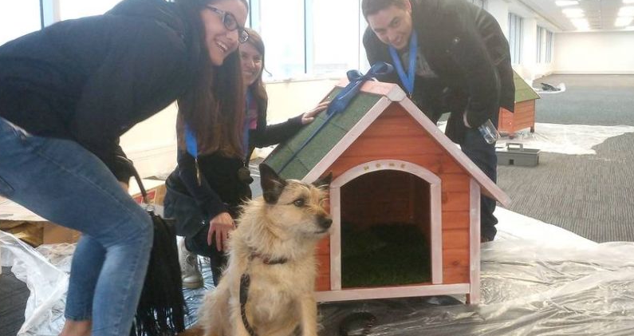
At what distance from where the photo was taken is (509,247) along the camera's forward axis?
10.2 feet

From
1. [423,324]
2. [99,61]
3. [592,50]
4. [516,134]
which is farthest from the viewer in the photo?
[592,50]

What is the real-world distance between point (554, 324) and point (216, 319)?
1265mm

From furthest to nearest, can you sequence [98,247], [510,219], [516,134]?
1. [516,134]
2. [510,219]
3. [98,247]

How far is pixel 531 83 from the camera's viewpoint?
21652mm

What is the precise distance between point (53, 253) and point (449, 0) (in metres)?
2.40

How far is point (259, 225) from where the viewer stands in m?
1.87

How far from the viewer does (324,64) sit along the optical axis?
922 cm

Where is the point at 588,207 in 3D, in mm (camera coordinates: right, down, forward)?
(1919, 276, 4162)

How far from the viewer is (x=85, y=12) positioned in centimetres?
468

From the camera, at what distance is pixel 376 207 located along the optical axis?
3053 millimetres

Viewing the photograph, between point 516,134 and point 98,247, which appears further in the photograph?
point 516,134

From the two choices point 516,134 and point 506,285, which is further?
point 516,134

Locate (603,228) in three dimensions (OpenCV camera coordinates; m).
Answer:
(1.74, 0.37, 3.59)

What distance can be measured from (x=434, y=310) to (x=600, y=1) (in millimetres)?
17559

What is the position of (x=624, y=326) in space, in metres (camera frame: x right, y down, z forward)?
(1.14, 0.59, 2.20)

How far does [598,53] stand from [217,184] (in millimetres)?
35737

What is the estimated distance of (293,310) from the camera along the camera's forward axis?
6.38ft

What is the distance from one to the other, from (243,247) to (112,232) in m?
0.47

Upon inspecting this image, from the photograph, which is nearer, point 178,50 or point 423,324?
point 178,50

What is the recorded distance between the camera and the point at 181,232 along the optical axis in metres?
2.45

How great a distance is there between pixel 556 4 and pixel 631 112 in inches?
333

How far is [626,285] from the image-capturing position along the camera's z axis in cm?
260
